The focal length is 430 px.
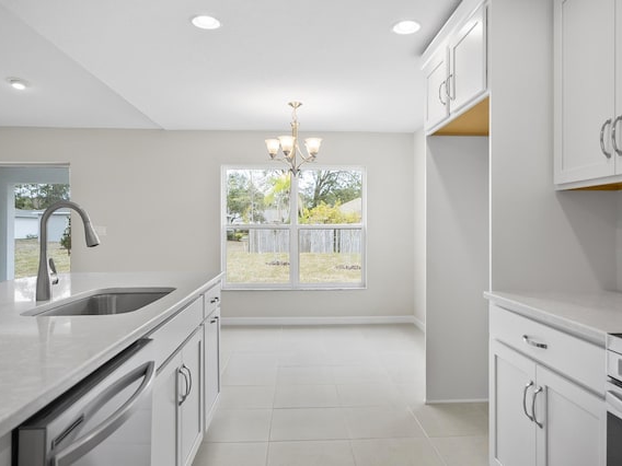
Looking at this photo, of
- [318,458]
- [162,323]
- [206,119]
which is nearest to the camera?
[162,323]

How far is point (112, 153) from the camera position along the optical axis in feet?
17.5

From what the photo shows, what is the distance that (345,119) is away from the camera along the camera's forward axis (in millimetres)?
4791

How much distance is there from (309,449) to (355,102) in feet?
9.95

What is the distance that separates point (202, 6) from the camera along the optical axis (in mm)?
2359

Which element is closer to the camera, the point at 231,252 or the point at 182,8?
the point at 182,8

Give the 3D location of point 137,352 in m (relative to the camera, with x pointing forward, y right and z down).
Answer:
(1.25, -0.50, 0.34)

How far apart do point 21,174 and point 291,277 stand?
3.56 meters

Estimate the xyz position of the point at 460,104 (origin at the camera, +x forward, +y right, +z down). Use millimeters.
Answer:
(2364, 822, -707)

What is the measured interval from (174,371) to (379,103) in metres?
3.24

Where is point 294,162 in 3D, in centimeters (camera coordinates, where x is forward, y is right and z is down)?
(456, -18, -74)

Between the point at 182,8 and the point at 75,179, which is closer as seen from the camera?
the point at 182,8

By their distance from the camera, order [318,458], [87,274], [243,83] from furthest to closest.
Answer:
[243,83] > [87,274] > [318,458]

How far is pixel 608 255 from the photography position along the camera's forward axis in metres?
2.03

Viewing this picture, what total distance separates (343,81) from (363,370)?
7.95ft

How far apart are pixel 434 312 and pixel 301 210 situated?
112 inches

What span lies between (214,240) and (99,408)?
4452 millimetres

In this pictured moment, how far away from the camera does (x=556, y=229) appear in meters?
2.03

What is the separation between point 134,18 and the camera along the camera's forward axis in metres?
2.47

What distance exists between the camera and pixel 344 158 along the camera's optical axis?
5381 millimetres

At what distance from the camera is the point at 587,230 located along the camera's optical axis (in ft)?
6.69

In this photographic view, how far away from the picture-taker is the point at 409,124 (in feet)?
16.2
